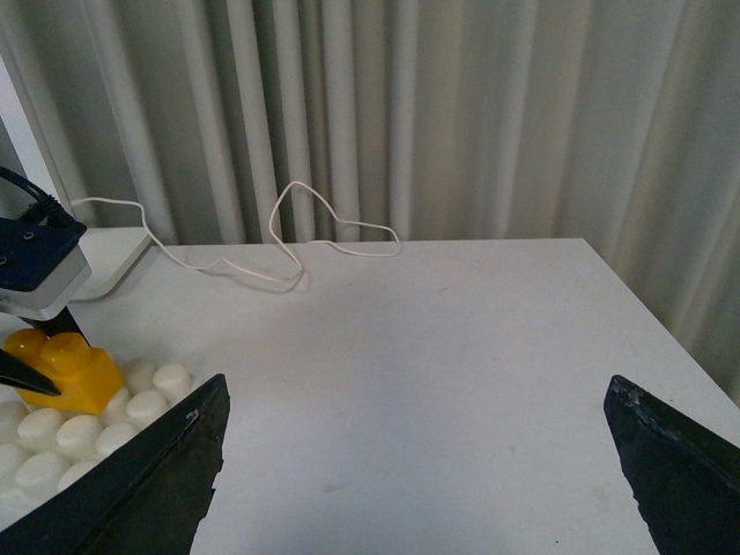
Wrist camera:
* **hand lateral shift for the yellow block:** left 7.9 inches
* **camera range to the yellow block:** 12.0 inches
